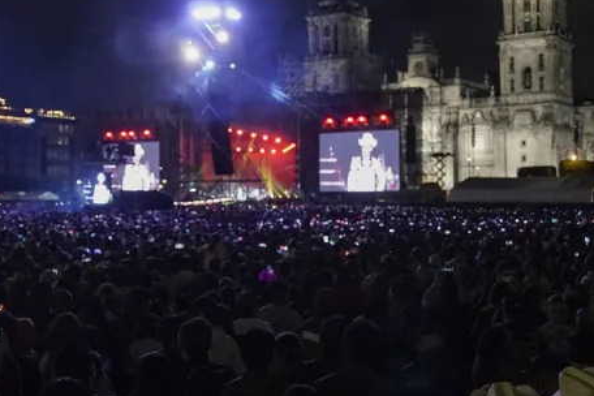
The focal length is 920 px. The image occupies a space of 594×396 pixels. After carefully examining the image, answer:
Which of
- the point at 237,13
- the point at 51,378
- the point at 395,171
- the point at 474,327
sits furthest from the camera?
the point at 395,171

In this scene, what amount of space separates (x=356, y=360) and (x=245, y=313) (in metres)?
3.39

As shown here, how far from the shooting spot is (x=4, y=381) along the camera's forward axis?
19.1ft

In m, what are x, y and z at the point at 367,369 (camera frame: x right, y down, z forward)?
(0.45, 1.08, 5.80)

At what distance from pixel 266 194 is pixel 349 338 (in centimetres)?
6228

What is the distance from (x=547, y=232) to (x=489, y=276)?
919 cm

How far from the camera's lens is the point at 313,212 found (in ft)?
119

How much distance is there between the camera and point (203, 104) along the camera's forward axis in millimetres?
71339

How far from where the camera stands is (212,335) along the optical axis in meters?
7.46

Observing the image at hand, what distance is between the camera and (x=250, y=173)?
73.6 m

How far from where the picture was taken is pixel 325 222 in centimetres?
2897

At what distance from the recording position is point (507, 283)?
10.0 meters

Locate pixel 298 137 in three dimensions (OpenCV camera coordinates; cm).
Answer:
(16, -460, 6991)

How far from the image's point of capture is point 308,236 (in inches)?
751

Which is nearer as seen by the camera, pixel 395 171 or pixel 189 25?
pixel 189 25

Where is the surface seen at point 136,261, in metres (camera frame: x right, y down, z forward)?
(-2.34, 0.92, 13.41)

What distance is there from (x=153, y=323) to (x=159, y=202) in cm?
3751

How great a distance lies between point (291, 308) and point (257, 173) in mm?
64468

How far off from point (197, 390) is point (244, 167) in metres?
69.9

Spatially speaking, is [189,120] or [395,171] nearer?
[395,171]

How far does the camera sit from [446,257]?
1594cm

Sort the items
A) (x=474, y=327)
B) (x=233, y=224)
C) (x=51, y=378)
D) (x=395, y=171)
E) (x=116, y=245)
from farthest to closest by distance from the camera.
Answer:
(x=395, y=171) > (x=233, y=224) > (x=116, y=245) > (x=474, y=327) > (x=51, y=378)

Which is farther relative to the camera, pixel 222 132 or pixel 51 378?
pixel 222 132
